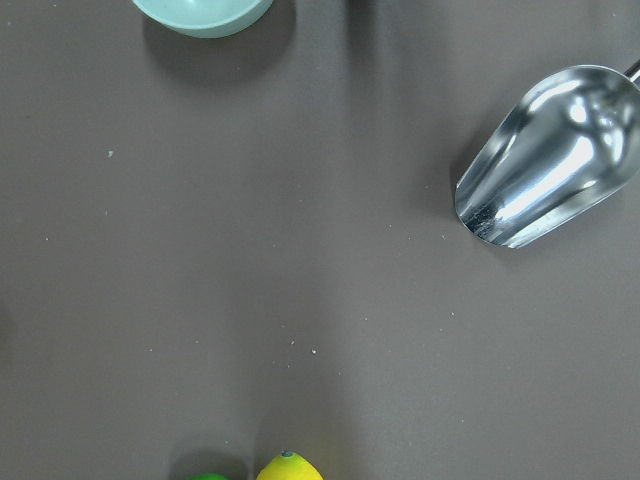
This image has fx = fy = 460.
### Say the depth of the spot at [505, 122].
35 cm

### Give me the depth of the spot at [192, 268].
40 cm

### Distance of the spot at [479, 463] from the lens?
38 cm

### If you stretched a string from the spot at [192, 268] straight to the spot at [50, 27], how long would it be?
26 cm

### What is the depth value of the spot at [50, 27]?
42 cm

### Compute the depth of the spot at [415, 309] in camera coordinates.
38 cm

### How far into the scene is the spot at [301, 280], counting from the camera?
39 cm

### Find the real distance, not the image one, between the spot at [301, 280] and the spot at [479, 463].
21 cm

